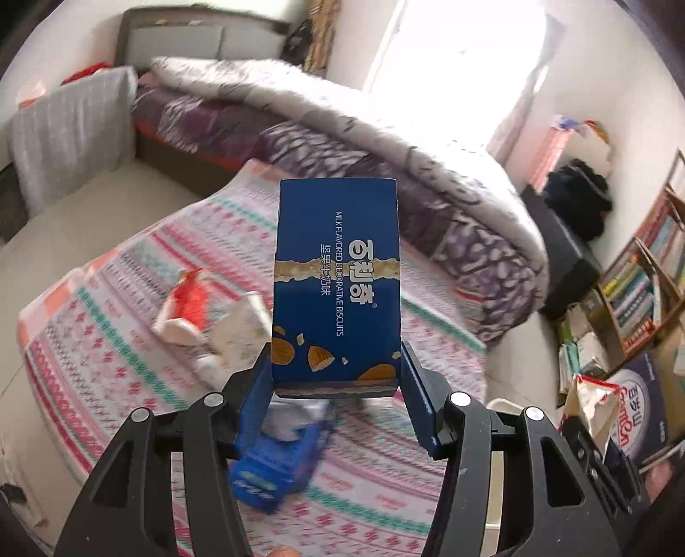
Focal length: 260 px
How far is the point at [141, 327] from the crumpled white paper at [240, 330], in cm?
14.3 cm
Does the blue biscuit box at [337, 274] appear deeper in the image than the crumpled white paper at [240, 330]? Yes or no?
no
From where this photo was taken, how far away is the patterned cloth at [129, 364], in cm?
23.1 cm
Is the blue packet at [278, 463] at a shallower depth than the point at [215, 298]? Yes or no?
yes
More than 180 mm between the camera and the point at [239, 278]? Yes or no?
yes
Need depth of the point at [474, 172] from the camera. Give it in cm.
66.9 cm
